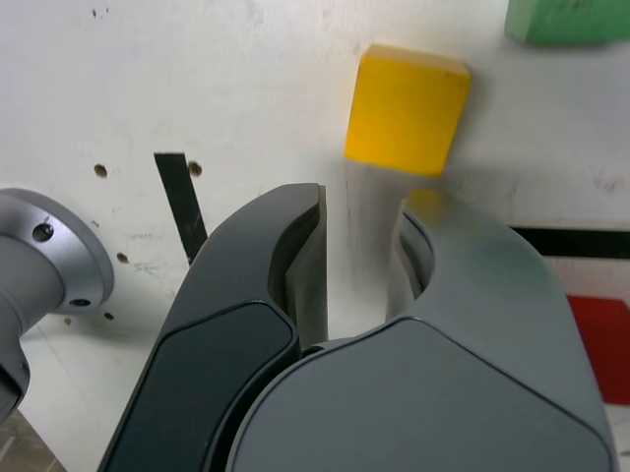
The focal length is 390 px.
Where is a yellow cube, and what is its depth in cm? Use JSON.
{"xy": [409, 93], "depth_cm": 14.1}
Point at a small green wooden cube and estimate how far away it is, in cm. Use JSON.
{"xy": [538, 22], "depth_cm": 12.2}
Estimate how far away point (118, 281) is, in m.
0.289
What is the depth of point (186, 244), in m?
0.255
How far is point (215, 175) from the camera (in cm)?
22.2
